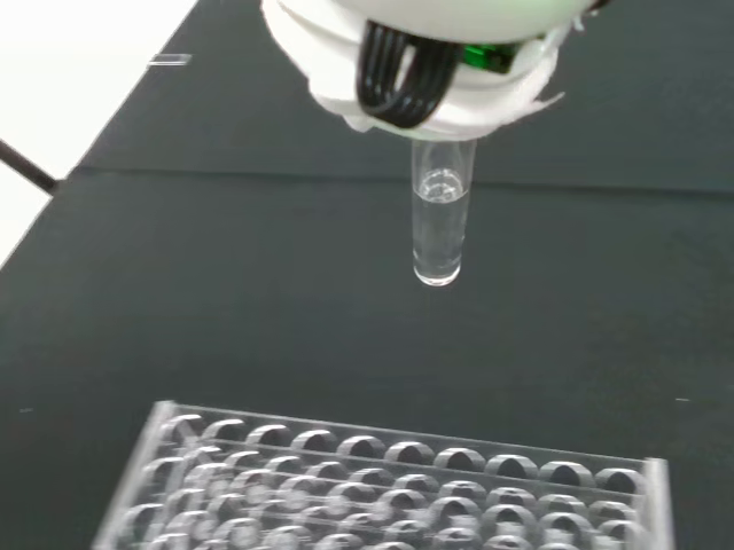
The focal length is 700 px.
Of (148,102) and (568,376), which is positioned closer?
(568,376)

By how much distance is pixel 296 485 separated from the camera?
40.4cm

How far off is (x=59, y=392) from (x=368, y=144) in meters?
0.321

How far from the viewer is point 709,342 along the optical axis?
0.441 metres

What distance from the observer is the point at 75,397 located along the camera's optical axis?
47.4cm

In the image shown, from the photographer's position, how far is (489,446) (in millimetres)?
401

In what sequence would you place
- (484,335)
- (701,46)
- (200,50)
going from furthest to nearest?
1. (200,50)
2. (701,46)
3. (484,335)

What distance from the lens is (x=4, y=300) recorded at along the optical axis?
0.547 meters

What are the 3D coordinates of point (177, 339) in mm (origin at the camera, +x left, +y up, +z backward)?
(137, -45, -497)

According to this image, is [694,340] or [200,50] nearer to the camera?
[694,340]

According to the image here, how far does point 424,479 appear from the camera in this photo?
39.6 centimetres

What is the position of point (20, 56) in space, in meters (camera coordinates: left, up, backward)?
(0.347, 0.218, -0.700)

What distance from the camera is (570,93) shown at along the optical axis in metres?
0.639

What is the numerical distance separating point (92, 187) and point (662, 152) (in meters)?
0.488

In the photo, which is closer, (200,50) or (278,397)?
(278,397)

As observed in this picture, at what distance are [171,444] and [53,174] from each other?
1.219ft

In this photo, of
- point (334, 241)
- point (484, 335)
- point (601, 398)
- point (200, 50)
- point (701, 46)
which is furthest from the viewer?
point (200, 50)

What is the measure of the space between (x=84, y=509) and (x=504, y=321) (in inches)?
11.23

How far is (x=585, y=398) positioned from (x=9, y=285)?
440 mm

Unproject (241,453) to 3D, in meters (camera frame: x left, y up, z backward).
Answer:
(0.076, -0.105, -0.417)

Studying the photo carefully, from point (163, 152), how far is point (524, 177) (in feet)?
1.085

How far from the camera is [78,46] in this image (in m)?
0.759

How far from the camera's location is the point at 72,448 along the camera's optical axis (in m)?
0.447
